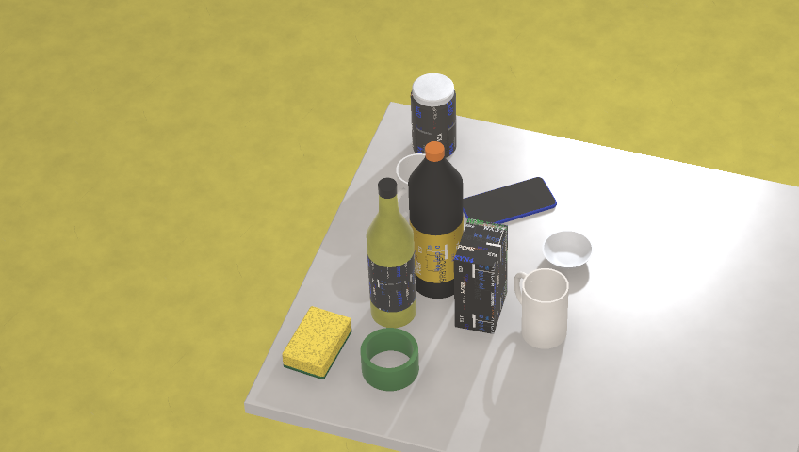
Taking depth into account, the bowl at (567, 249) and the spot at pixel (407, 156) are 0.32 m apart.
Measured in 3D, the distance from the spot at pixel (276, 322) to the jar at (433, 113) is 1.08 m.
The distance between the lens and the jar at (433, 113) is 3.70 m.
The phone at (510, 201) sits 3.71 m from the camera.
